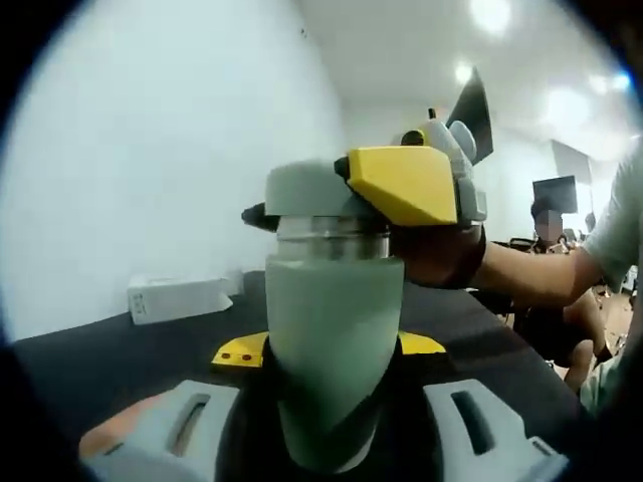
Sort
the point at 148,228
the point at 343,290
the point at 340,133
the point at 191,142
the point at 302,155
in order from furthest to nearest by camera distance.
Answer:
the point at 340,133, the point at 302,155, the point at 191,142, the point at 148,228, the point at 343,290

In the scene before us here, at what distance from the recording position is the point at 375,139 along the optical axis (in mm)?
2246

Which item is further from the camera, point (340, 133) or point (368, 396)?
point (340, 133)

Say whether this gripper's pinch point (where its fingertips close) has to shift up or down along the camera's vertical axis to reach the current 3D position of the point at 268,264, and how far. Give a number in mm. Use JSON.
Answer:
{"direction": "up", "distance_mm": 41}

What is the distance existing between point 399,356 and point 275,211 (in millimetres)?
80

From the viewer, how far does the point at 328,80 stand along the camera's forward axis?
1.631 meters

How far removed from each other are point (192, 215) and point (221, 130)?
0.280m

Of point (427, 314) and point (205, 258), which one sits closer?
point (427, 314)

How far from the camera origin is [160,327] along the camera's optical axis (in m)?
0.239

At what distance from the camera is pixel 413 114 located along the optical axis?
2.085 m

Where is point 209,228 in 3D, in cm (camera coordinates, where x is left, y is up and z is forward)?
(32.3, 3.4, 52.3)

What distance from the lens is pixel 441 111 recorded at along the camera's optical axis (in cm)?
197.4

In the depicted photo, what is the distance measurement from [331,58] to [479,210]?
2.219 m

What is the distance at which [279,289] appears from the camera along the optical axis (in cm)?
7.4

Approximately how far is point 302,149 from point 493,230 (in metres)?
2.356

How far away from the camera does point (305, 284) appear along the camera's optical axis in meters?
0.068

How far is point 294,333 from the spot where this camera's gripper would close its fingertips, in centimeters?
5.5

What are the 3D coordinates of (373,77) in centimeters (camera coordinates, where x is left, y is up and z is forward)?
(-50.0, 173.6, 172.8)

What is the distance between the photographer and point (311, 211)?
0.219 ft

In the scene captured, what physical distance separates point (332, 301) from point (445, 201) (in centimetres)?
5.0

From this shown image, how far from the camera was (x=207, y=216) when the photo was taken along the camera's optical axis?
0.513 m

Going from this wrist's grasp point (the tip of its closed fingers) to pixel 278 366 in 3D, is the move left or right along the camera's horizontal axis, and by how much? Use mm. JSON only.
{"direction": "left", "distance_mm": 18}

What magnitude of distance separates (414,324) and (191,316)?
387 millimetres

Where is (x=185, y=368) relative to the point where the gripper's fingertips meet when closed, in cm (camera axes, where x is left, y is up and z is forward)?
(15.8, -9.5, 4.5)

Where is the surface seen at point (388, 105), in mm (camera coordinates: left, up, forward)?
(-762, 1656, 2145)

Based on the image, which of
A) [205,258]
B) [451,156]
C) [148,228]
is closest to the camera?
[451,156]
